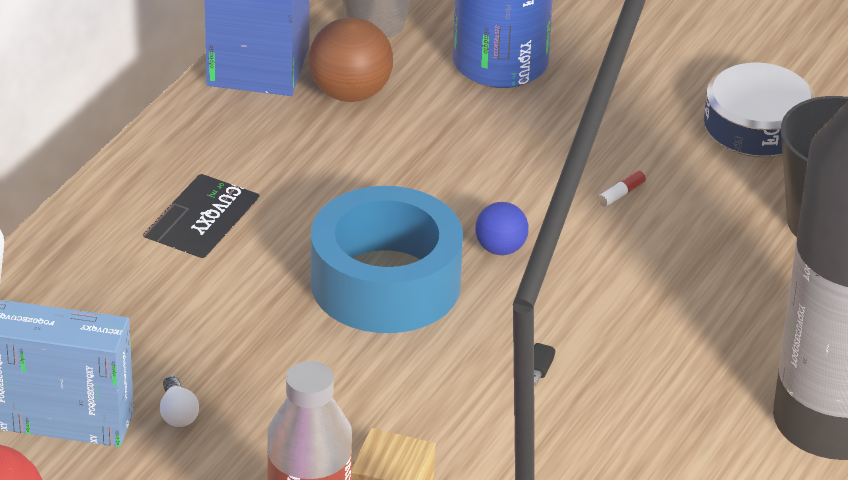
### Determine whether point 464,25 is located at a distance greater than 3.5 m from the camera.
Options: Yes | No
No

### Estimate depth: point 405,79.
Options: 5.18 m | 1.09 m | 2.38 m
2.38 m

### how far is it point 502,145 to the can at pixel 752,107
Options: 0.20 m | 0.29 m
0.20 m

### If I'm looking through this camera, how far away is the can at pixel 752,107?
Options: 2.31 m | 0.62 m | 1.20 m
2.31 m

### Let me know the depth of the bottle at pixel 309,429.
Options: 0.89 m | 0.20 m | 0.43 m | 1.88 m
1.88 m

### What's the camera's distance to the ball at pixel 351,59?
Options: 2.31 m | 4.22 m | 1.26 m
2.31 m

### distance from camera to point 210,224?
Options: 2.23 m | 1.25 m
2.23 m

